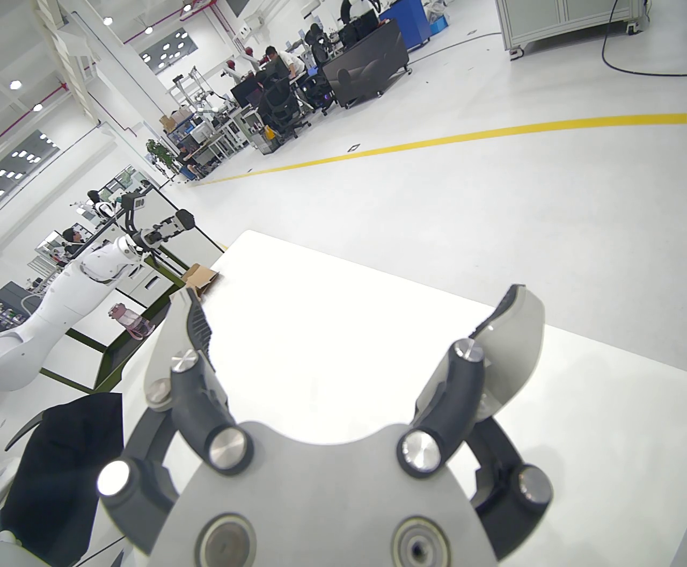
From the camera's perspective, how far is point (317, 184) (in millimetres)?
2544

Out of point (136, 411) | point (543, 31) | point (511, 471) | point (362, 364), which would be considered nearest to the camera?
point (511, 471)

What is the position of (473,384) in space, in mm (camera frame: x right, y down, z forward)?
(36, 32, 67)

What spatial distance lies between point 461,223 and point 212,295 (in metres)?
1.15

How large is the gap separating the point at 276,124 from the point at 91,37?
377.0cm

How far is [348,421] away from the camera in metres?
0.31

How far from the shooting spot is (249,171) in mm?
4064

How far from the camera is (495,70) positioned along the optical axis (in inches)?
89.11

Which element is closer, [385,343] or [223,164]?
[385,343]

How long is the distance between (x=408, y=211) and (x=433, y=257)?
1.443 ft

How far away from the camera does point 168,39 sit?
18.259ft

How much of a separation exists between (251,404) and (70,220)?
6782 mm

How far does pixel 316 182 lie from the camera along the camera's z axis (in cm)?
259.4

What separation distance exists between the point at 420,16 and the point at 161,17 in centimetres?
593.3

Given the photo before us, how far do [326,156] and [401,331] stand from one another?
9.641 ft

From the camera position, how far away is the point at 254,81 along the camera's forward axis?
142.99 inches

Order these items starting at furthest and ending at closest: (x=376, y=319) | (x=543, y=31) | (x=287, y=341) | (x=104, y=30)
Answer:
1. (x=104, y=30)
2. (x=543, y=31)
3. (x=287, y=341)
4. (x=376, y=319)

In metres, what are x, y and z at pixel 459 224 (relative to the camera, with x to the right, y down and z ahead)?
(0.593, -0.213, 1.264)

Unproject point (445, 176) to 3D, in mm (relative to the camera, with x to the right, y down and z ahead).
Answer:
(655, -565, 1589)

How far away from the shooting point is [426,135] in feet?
6.86

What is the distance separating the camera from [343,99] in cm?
320.3

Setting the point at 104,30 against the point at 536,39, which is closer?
the point at 536,39

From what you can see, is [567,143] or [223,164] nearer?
[567,143]
